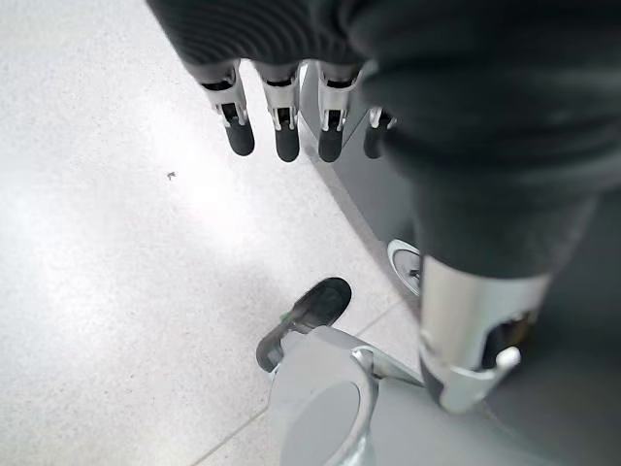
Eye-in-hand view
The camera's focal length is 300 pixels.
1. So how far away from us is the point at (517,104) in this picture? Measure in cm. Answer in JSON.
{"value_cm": 4.5}
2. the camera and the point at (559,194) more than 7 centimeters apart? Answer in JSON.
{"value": false}
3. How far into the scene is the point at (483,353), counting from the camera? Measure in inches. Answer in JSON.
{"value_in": 3.2}
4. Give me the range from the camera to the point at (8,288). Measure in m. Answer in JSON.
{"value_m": 0.439}
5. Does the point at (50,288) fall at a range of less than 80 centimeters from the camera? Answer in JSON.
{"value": true}
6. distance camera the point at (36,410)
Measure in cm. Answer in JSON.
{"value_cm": 41.2}
